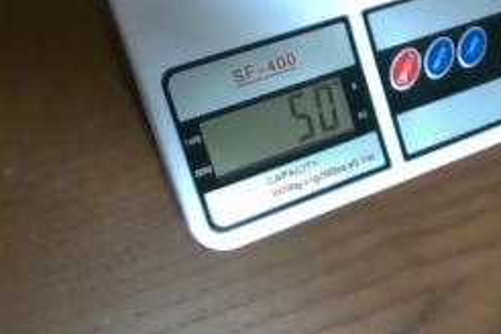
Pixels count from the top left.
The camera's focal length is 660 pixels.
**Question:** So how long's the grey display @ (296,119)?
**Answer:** about 5.0 cm

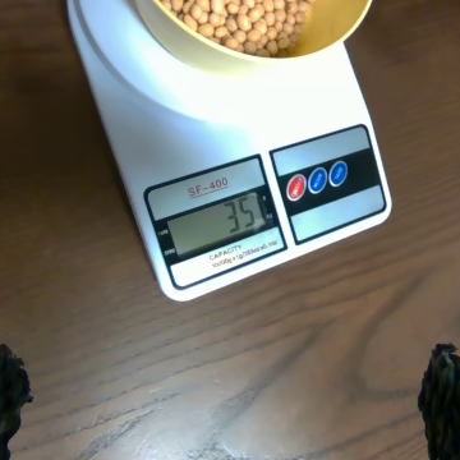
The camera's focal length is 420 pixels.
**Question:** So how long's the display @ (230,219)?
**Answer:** about 5.1 cm

